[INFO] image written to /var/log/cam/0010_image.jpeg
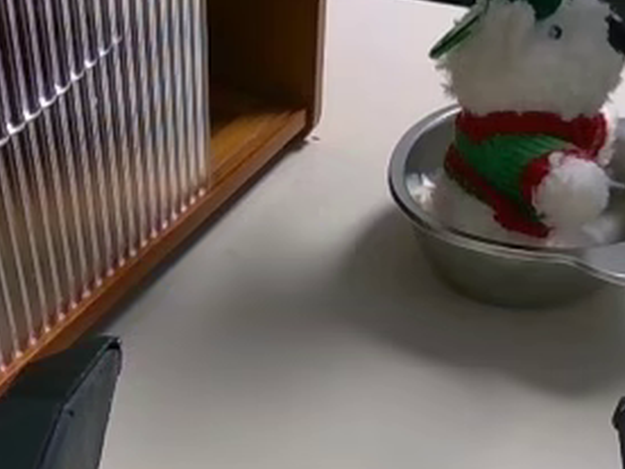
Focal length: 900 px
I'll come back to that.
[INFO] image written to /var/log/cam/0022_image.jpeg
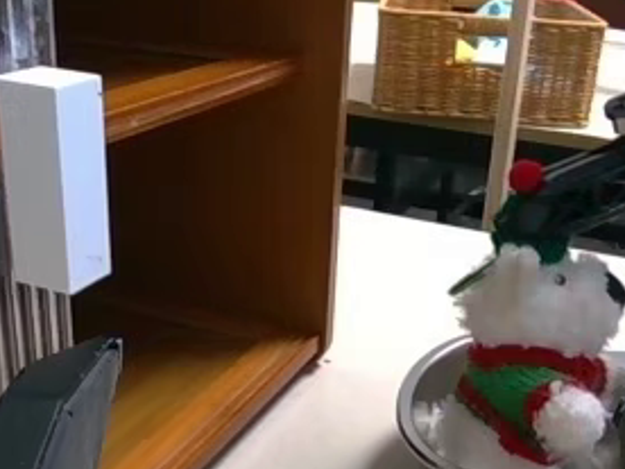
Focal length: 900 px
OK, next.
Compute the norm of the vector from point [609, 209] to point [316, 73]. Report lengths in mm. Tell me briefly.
Somewhere around 148mm.
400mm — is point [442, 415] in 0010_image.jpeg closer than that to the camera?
Yes.
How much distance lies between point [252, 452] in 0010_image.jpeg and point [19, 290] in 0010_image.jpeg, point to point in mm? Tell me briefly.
approx 87mm
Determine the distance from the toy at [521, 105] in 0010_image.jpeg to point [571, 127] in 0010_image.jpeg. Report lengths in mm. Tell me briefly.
Estimated: 21mm.
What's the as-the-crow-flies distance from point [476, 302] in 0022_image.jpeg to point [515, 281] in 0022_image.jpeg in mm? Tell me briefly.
roughly 21mm
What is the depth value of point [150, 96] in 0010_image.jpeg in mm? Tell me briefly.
Maybe 312mm.
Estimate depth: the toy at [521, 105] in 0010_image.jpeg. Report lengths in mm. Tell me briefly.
It's roughly 334mm from the lens.
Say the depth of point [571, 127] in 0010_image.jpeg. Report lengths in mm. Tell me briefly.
It's roughly 335mm from the lens.
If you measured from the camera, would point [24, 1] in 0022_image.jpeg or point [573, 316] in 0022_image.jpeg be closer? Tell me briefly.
Point [24, 1] in 0022_image.jpeg is closer to the camera.
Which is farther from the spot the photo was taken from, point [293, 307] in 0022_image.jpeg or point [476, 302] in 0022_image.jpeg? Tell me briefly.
Point [293, 307] in 0022_image.jpeg is further.
